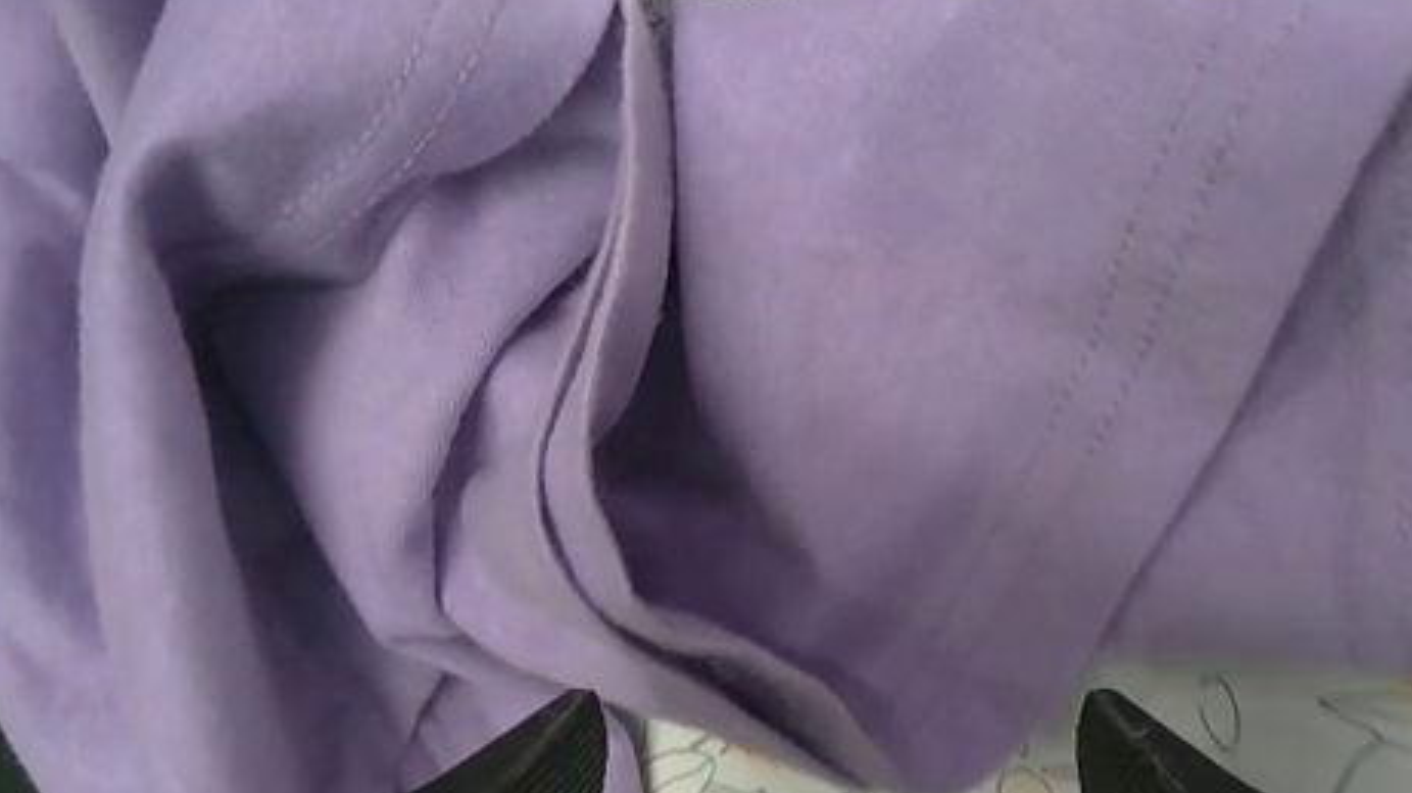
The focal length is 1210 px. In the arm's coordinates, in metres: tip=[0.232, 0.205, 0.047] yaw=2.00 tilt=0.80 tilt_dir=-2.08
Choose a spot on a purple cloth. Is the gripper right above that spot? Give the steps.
Purple cloth: at (381, 362)
Going straight down, the gripper lands at: (923, 664)
Offset right in the picture ≈ -0.070 m
Offset up in the picture ≈ 0.041 m
Picture right, in the arm's axes = (cos(yaw), sin(yaw)) = (cos(2.00), sin(2.00)) = (-0.416, 0.909)
Picture up, in the arm's axes = (-sin(yaw), cos(yaw)) = (-0.909, -0.416)
Move = offset right × picture right + offset up × picture up = -0.070 × (-0.416, 0.909) + 0.041 × (-0.909, -0.416) = (-0.008, -0.081) m
New position = tip + move = (0.232, 0.205) + (-0.008, -0.081) = (0.224, 0.124) m
Length of the move = √((-0.008)² + (-0.081)²) = 0.081 m
Lined up (within 0.02 m)? 0.081 ≥ 0.02, so no
